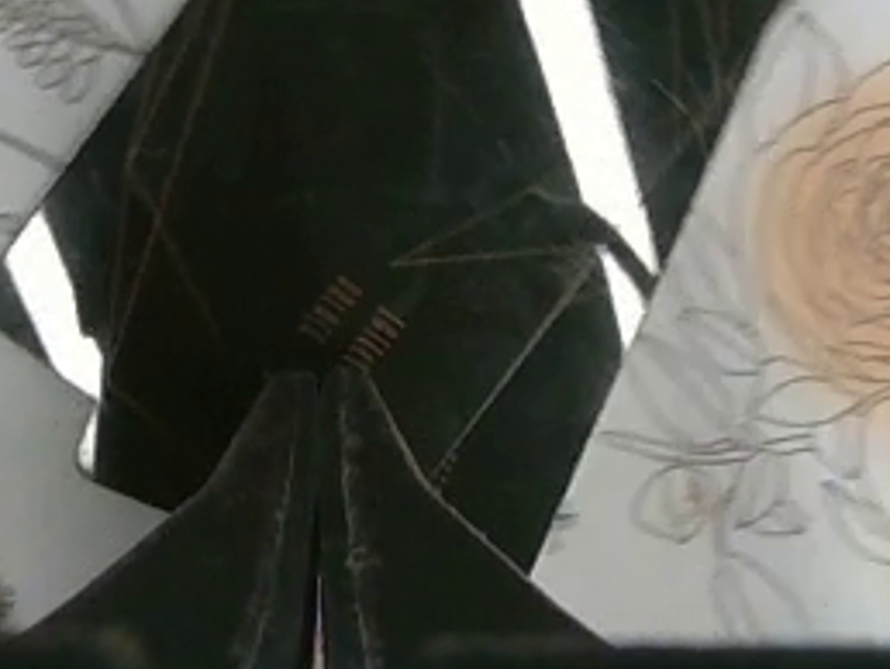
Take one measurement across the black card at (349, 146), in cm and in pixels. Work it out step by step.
True size ≈ 6.2 cm
Edge pixels: (178, 22), (621, 344)
Apparent size = √((621 − 178)² + (344 − 22)²) = 548 px
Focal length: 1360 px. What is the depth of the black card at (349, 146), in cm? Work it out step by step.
Depth = focal length × true size / apparent size = 1360 × 6.2 / 548 = 15.4 cm
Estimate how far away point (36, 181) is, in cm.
15.3
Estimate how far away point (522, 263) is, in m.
0.153
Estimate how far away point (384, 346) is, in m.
0.154
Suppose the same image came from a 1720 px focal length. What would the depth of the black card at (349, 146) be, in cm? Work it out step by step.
Depth = focal length × true size / apparent size = 1720 × 6.2 / 548 = 19.5 cm
